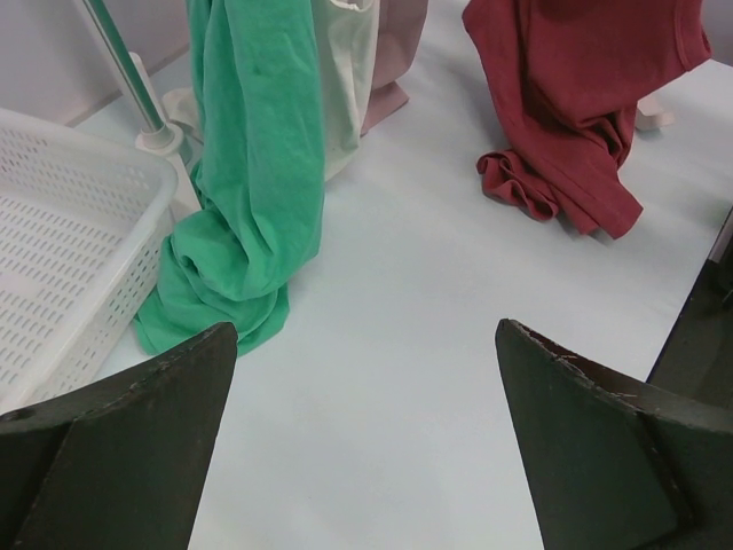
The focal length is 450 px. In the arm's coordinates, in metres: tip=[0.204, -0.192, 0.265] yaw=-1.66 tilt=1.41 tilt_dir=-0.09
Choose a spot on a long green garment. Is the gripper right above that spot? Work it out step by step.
Long green garment: at (230, 258)
Going straight down, the gripper lands at: (378, 456)
Error right in the image ~ -0.124 m
Error up in the image ~ 0.151 m
Image right, in the arm's axes = (cos(yaw), sin(yaw)) = (cos(-1.66), sin(-1.66)) = (-0.089, -0.996)
Image up, in the arm's axes = (-sin(yaw), cos(yaw)) = (0.996, -0.089)
Move = error right * image right + error up * image up = -0.124 * (-0.089, -0.996) + 0.151 * (0.996, -0.089) = (0.161, 0.110) m
New position = tip + move = (0.204, -0.192) + (0.161, 0.110) = (0.365, -0.082) m
Length of the move = sqrt(0.161**2 + 0.110**2) = 0.195 m
Lined up (within 0.02 m)? 0.195 >= 0.02, so no
